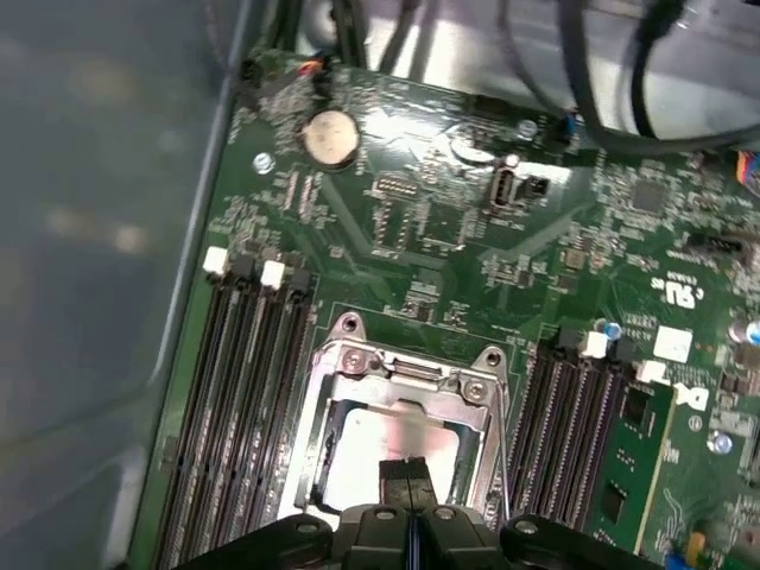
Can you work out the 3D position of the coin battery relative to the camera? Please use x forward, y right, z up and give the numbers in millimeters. (173, -17, 56)
